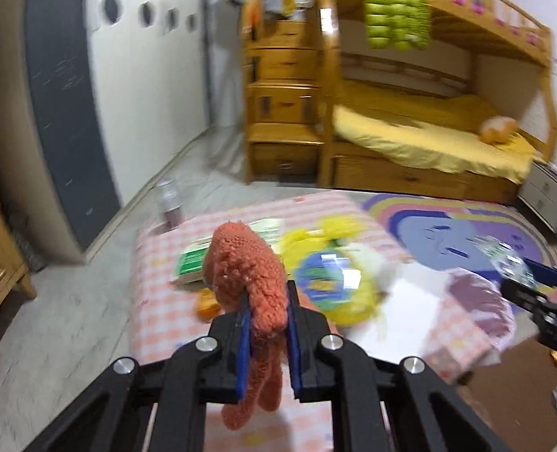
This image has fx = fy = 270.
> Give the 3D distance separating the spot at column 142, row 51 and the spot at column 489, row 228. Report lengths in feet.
Looks like 7.5 ft.
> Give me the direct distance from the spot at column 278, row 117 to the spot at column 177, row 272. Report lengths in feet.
I'd say 4.9 ft.
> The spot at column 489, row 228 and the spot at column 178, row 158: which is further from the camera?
The spot at column 178, row 158 is farther.
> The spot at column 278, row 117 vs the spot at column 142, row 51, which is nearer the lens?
The spot at column 142, row 51 is the nearer one.
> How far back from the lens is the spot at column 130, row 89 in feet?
That's 3.7 ft.
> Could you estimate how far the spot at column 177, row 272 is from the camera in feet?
It's about 1.2 ft away.
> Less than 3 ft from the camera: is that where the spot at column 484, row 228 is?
No.
